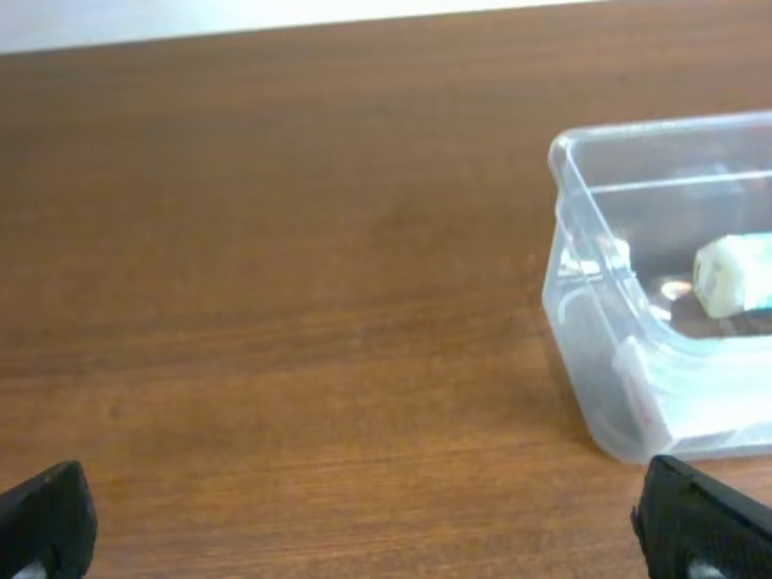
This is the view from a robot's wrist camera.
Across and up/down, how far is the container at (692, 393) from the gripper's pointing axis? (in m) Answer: 0.138 metres to the right, 0.073 metres down
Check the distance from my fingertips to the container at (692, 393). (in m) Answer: 0.201 metres
